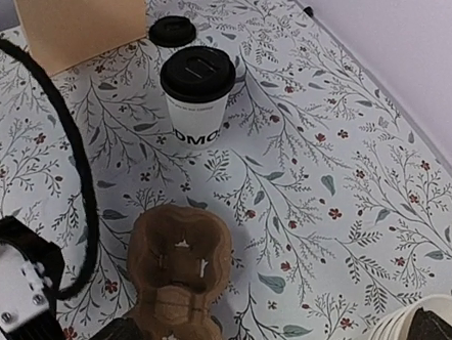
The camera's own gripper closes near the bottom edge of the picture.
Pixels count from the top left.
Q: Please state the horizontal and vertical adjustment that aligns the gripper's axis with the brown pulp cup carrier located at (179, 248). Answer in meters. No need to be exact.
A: 0.10 m to the left, 0.16 m down
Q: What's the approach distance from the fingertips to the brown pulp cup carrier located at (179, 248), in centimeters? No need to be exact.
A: 24 cm
